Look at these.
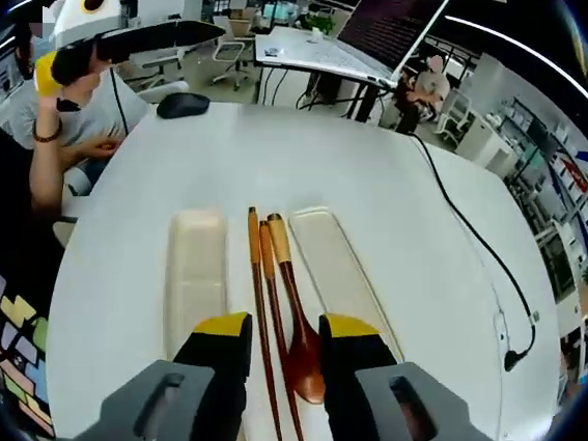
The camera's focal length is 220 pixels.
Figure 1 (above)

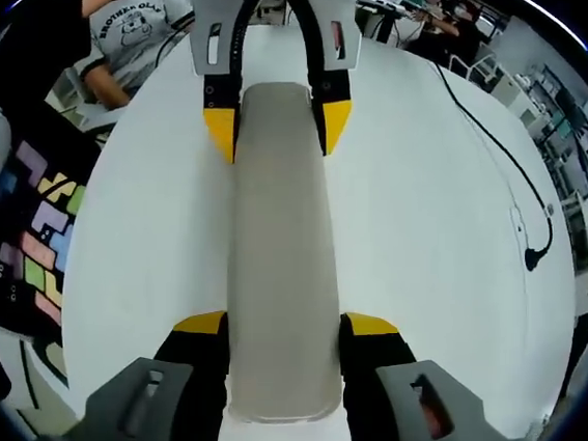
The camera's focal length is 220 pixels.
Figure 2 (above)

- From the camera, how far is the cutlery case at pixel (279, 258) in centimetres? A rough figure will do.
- Roughly 10 cm
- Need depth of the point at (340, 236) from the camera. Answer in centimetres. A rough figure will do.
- Roughly 17 cm
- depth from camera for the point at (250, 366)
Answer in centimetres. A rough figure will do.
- Roughly 8 cm
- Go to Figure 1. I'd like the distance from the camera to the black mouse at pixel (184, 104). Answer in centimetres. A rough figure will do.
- Roughly 31 cm
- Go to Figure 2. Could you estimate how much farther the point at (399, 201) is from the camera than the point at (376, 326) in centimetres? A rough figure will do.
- Roughly 10 cm
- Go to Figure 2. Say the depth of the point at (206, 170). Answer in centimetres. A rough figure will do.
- Roughly 18 cm
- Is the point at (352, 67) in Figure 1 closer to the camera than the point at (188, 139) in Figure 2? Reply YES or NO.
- NO
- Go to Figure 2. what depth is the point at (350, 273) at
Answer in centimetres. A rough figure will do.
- Roughly 16 cm
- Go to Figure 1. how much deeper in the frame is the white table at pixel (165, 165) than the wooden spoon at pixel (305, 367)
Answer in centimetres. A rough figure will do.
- Roughly 10 cm
